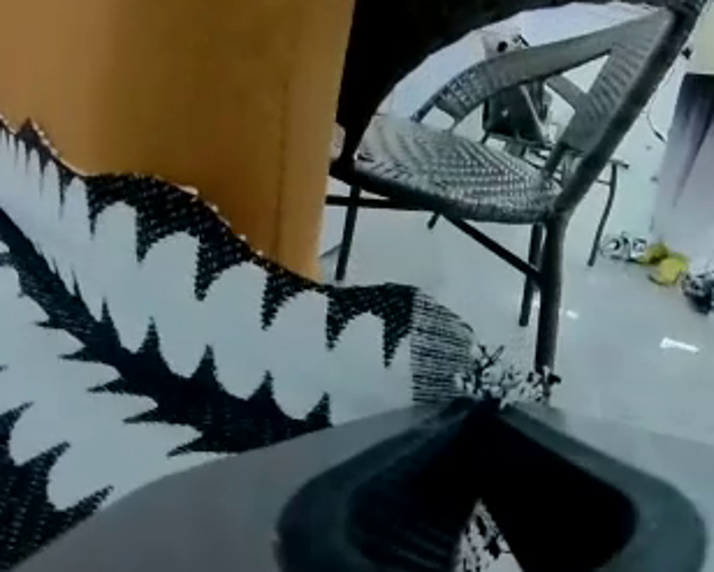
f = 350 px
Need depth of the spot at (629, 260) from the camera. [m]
~0.900 metres
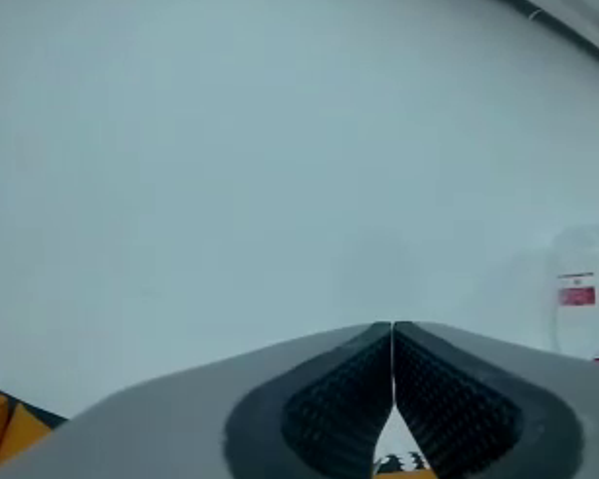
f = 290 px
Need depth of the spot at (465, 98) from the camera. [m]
~0.853 metres
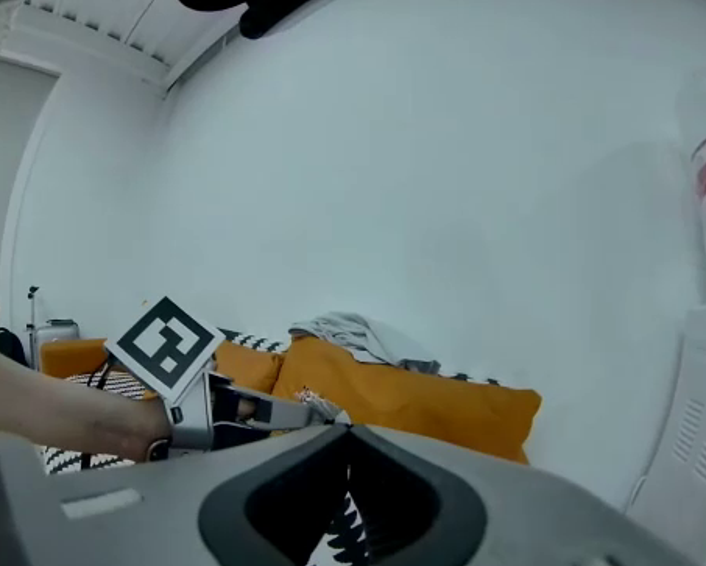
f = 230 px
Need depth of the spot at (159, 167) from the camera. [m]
~1.339 metres
